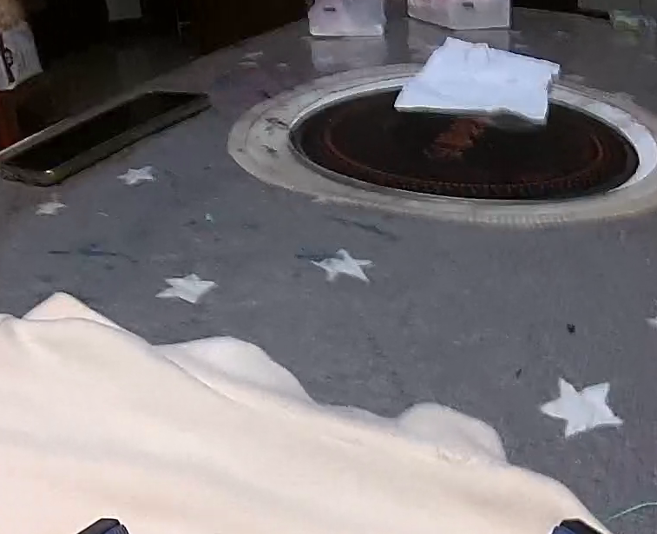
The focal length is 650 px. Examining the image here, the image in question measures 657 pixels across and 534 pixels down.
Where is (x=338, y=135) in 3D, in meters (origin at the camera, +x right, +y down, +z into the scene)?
(0.007, -0.089, 0.426)

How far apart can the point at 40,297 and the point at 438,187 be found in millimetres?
211

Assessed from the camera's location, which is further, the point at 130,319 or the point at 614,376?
the point at 130,319

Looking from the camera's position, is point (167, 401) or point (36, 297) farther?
point (36, 297)

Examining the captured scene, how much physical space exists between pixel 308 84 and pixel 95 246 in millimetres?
282

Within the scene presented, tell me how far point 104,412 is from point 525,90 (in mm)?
425

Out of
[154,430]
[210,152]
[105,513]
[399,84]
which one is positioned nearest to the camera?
[105,513]

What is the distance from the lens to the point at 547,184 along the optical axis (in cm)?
34.7

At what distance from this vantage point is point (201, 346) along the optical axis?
0.696ft

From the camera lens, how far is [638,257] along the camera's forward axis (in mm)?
270

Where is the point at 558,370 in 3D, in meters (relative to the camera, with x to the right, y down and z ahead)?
(0.079, 0.034, 0.209)

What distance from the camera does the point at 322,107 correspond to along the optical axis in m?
0.482

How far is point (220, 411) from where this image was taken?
6.73 inches

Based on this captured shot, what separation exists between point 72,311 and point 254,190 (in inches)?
5.40

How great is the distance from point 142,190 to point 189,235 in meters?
0.075

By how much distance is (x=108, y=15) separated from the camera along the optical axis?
4458mm

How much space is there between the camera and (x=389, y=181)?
0.353 meters

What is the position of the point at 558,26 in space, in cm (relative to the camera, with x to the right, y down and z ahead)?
(29.3, -32.2, 76.4)

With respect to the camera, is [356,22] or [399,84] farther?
[356,22]

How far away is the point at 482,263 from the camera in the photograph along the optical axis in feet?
0.887

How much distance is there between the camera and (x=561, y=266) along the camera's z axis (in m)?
0.266

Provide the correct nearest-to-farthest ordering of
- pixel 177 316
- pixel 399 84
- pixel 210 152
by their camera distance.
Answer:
pixel 177 316 → pixel 210 152 → pixel 399 84

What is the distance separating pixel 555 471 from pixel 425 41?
22.74 inches
